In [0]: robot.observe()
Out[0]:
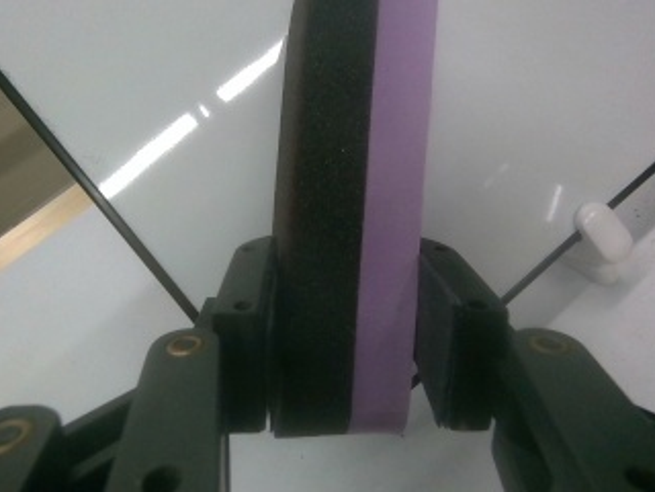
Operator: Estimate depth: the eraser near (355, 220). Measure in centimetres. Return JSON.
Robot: {"answer_cm": 8.8}
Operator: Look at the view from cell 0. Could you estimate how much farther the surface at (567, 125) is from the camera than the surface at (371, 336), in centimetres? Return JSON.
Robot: {"answer_cm": 6.9}
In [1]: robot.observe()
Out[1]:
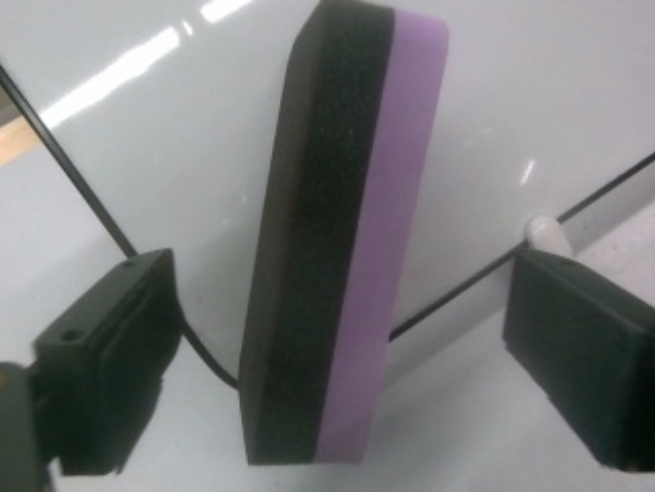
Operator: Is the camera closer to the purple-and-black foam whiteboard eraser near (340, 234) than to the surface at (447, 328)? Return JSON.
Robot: {"answer": true}
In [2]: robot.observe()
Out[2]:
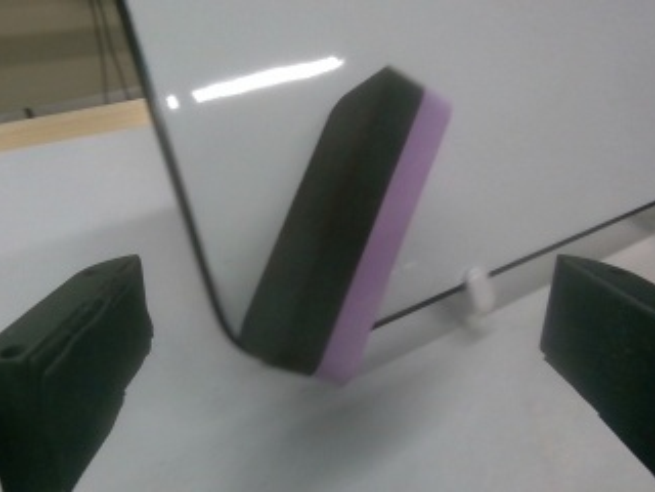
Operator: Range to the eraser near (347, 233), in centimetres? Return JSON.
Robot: {"answer_cm": 14.4}
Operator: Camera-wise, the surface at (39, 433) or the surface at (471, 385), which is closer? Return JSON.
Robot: {"answer": "surface at (39, 433)"}
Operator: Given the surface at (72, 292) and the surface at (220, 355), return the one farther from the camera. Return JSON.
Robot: {"answer": "surface at (220, 355)"}
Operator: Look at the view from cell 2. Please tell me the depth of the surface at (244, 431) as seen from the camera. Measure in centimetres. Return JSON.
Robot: {"answer_cm": 19.1}
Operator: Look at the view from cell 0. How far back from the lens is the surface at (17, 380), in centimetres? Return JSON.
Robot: {"answer_cm": 24.0}
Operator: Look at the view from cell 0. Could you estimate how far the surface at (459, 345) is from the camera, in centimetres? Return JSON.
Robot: {"answer_cm": 7.3}
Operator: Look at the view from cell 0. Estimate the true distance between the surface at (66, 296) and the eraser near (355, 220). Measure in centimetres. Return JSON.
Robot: {"answer_cm": 25.1}
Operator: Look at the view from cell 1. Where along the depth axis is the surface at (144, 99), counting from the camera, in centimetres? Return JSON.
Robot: {"answer_cm": 12.5}
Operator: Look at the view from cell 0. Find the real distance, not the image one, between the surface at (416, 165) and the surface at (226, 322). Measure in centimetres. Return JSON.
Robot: {"answer_cm": 4.6}
